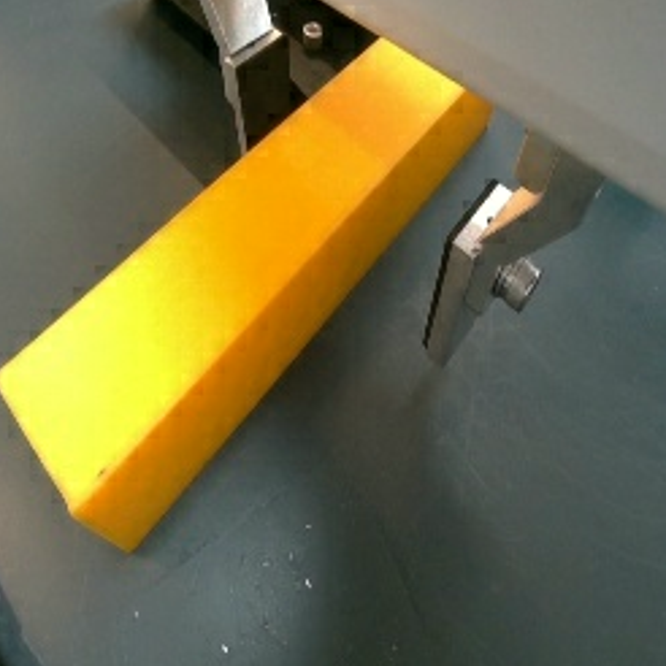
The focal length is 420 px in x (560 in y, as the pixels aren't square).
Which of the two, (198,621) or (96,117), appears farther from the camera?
(96,117)

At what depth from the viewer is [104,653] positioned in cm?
11.3

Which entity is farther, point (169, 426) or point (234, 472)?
point (234, 472)

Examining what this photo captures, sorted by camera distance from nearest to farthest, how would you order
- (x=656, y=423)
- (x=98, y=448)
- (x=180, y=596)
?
1. (x=98, y=448)
2. (x=180, y=596)
3. (x=656, y=423)

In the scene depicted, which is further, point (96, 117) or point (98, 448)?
point (96, 117)

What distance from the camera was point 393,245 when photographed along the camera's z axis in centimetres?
17.2

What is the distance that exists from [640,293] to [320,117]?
136 mm

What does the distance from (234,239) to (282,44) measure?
0.189 ft

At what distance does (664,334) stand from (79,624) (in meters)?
0.211

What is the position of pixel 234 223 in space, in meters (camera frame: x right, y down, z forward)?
(-0.029, -0.024, 0.125)

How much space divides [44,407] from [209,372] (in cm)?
3.9

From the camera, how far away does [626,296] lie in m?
0.168

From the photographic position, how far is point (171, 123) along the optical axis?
193 millimetres

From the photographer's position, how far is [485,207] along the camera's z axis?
0.106 meters

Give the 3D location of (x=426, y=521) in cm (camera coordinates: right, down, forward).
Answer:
(2.9, 4.3, 13.1)

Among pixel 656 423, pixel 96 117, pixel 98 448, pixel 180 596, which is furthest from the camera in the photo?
pixel 96 117

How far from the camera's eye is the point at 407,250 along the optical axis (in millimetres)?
171

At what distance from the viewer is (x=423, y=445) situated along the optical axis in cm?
14.0

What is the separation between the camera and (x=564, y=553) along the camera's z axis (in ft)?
0.423

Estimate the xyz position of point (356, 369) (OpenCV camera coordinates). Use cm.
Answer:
(0.8, 1.0, 14.9)

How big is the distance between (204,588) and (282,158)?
10.1cm

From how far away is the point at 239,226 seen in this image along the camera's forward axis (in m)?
0.124
